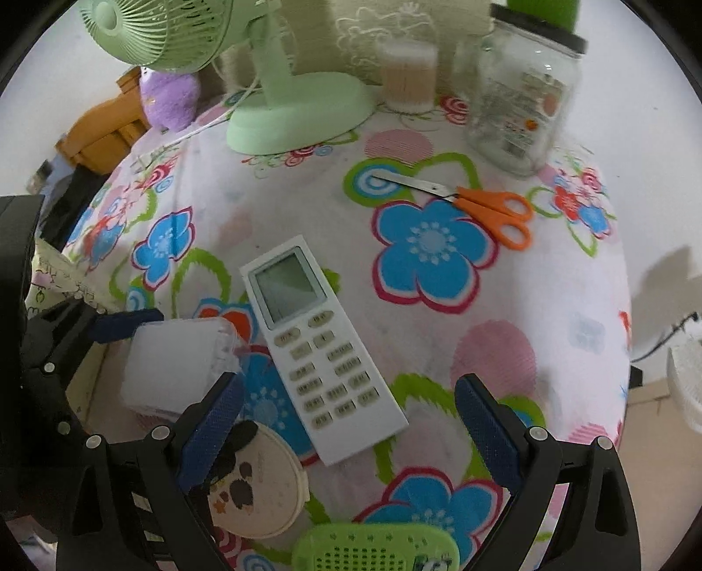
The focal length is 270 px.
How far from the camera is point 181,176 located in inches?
9.23

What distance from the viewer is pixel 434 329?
142 mm

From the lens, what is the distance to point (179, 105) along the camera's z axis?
25.9cm

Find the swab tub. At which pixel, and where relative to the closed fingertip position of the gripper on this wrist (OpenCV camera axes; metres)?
(407, 75), offset (0.054, -0.248, 0.055)

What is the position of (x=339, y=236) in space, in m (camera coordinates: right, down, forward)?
(-0.006, -0.042, 0.173)

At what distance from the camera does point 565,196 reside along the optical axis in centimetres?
16.7

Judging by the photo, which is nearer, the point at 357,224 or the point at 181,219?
the point at 357,224

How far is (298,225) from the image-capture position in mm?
181

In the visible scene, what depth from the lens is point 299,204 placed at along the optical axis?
18.8cm

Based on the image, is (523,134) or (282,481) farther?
(523,134)

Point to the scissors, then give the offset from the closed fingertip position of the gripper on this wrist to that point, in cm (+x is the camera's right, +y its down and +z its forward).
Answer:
(473, 202), offset (8.8, -10.6, 4.0)

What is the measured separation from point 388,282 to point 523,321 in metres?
0.086

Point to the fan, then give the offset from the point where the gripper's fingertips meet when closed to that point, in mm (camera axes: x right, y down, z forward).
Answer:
(280, 88), offset (-72, -255, 79)

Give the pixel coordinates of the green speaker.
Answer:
[377, 548]

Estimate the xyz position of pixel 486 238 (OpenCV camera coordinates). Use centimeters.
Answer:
(9.2, -4.1, 16.0)

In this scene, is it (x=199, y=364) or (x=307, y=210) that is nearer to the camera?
(x=199, y=364)

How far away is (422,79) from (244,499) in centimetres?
35.1

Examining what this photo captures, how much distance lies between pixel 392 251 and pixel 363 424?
4.02 inches

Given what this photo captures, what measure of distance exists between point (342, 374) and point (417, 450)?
56 mm

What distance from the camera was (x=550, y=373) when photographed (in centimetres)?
12.2

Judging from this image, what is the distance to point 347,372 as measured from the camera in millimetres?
121

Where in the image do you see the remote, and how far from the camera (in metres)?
(324, 351), 0.126 metres

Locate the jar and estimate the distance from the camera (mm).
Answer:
(521, 100), 115 mm
